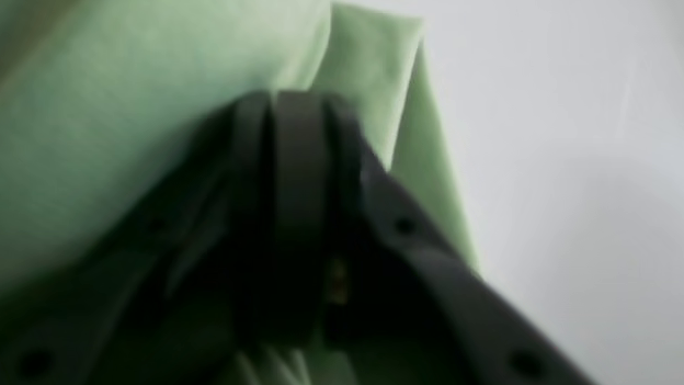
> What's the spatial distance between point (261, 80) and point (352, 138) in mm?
Just about 28 mm.
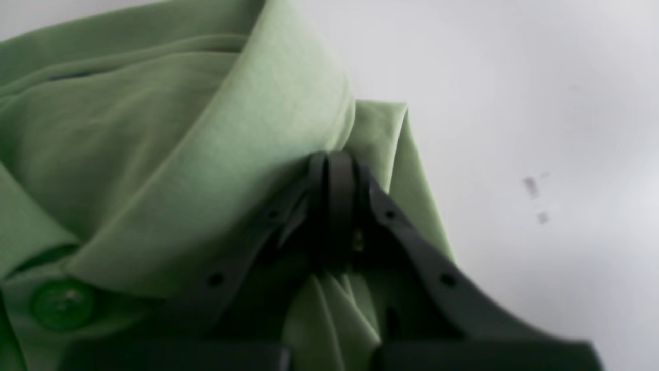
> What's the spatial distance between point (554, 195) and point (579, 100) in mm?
Just about 55 mm.
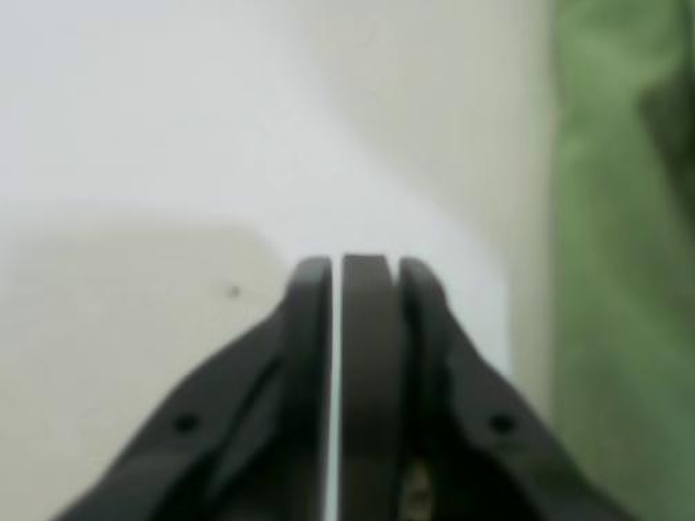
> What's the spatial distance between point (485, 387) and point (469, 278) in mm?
Just about 53 mm.
